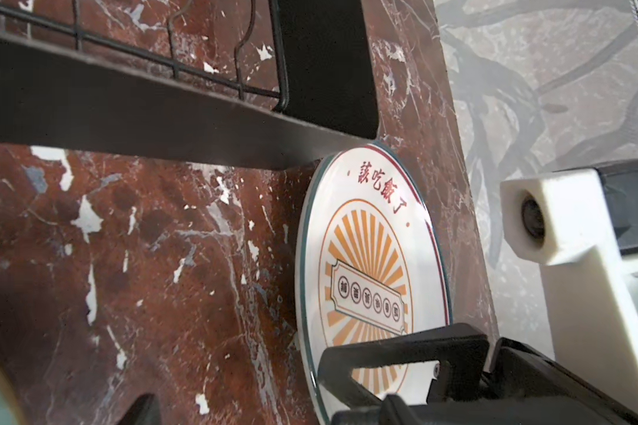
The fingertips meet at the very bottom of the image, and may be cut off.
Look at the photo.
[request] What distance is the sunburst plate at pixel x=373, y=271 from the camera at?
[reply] roughly 27.7 centimeters
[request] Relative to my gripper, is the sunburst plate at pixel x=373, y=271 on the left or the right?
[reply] right
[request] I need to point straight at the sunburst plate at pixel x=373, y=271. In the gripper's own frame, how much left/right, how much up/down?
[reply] right: 6.9 centimeters; down: 8.2 centimeters
